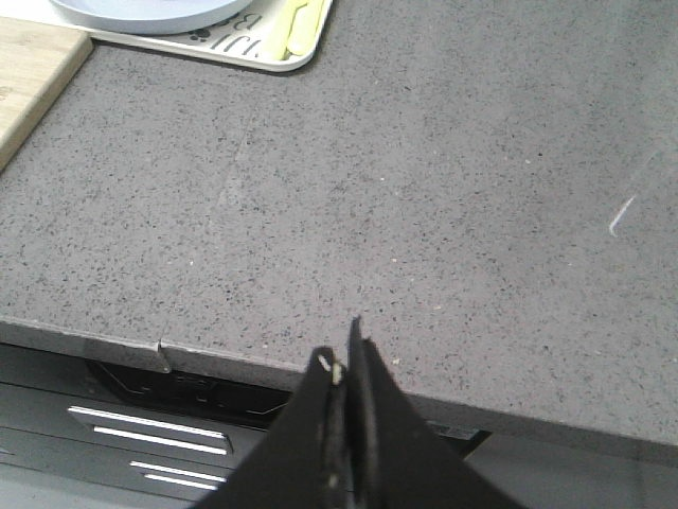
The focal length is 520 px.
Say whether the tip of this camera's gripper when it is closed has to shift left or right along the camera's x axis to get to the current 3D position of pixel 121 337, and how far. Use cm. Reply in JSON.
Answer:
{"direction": "left", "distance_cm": 13.1}

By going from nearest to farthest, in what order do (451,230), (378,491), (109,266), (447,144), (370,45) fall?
(378,491)
(109,266)
(451,230)
(447,144)
(370,45)

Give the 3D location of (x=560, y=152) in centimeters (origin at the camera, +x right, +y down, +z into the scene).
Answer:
(18.2, -7.3, 42.3)

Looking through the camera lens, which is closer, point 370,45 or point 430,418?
point 430,418

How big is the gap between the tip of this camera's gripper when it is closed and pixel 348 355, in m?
0.013

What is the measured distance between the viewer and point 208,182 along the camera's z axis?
38.1 cm

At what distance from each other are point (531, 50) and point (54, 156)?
0.427m

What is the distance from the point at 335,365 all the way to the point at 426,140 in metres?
0.345

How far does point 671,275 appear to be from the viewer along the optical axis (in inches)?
14.21

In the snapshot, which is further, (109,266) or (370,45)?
(370,45)

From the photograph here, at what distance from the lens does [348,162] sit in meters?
0.402

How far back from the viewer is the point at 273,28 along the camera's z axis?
488mm

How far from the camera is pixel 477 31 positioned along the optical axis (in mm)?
514

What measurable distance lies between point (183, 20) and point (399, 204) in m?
0.247

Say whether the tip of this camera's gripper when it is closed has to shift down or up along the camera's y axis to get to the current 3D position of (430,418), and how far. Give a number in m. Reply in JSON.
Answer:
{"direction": "down", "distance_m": 0.076}

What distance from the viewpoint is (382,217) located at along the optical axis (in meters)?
0.374

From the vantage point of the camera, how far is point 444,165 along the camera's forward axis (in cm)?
40.7

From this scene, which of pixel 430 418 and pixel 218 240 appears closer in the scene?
pixel 430 418

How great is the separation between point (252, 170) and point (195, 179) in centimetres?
4.2

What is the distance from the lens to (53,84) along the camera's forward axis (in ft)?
1.371

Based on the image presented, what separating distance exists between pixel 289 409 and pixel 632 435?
283mm

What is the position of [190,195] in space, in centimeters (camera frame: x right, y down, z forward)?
(-10.4, -3.3, 37.4)

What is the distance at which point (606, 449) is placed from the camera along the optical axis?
0.310 m

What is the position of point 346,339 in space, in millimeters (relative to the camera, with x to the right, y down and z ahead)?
(7, 60, 319)

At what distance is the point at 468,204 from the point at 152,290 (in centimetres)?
22.9

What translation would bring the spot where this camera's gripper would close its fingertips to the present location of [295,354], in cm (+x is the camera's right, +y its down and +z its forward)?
(-2.7, 3.5, 19.5)

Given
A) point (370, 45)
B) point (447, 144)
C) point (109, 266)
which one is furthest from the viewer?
point (370, 45)
